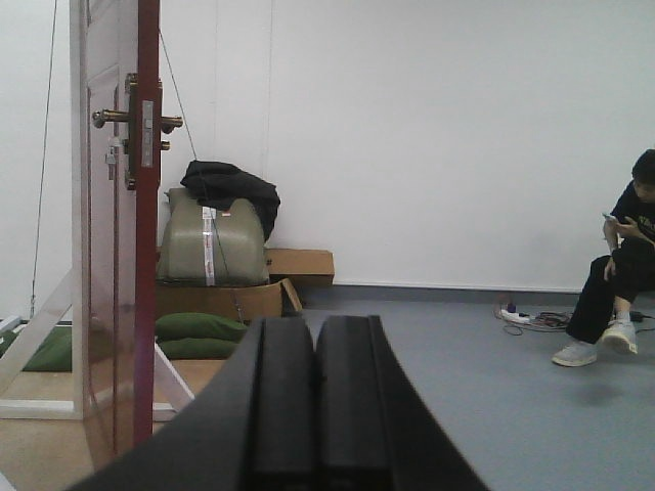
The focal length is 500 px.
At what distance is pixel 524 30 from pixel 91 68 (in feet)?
9.124

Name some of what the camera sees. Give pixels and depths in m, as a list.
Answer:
- lever handle (113, 117): 0.945 m
- brown door (123, 267): 1.076 m

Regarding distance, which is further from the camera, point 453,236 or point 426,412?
point 453,236

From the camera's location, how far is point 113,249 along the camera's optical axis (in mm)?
1200

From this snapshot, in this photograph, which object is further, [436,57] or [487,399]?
[436,57]

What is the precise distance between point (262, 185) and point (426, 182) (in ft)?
3.614

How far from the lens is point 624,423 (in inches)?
79.47

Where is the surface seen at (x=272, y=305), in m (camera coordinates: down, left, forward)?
(0.467, 0.242, 2.858)

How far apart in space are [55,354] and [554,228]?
309.5 cm

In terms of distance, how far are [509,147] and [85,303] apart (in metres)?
2.769

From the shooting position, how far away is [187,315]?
2406 mm

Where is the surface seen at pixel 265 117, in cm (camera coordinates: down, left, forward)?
(-67.6, 32.1, 324.6)

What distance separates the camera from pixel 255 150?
3.277m

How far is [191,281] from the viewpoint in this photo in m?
2.774

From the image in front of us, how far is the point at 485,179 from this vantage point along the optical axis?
341.3cm

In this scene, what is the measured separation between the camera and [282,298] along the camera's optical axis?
293.5 centimetres

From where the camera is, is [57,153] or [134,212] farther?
[57,153]

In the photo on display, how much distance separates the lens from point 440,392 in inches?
86.87
